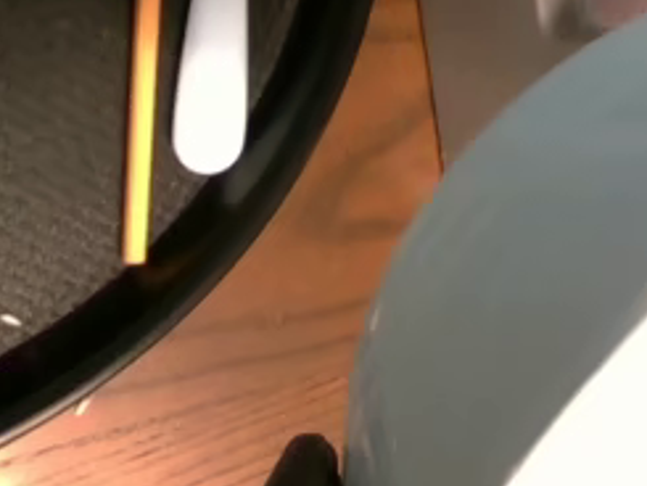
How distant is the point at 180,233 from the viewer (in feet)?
0.84

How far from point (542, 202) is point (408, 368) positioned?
0.02 m

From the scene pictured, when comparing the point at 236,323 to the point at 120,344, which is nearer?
the point at 120,344

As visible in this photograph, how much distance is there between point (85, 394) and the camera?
239mm

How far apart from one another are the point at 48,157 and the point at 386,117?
0.11 metres

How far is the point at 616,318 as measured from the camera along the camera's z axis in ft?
0.20

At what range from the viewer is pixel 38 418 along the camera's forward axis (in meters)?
0.23

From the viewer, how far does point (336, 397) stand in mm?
304

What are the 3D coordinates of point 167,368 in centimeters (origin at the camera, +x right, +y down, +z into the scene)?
(-4.8, 3.8, 27.2)

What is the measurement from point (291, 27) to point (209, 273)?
0.08 m

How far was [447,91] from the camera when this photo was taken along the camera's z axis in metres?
0.29

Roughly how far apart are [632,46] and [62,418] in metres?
0.22

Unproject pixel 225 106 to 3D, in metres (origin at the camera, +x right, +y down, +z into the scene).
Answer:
(-0.029, -0.041, 0.253)

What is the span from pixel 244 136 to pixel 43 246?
6.5 centimetres

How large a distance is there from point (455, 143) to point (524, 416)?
0.773ft

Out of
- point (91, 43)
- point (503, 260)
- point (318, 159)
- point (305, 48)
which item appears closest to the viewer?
point (503, 260)

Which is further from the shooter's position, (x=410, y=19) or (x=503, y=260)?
(x=410, y=19)

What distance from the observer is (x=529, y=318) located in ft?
0.23

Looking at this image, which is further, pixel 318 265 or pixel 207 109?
pixel 318 265

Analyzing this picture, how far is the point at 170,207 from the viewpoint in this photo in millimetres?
255

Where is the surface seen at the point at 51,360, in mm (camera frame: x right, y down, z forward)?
(-75, 32, 244)

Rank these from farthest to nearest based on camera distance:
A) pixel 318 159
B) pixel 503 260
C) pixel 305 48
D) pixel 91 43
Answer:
1. pixel 318 159
2. pixel 305 48
3. pixel 91 43
4. pixel 503 260

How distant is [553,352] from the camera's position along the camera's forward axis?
0.06 meters
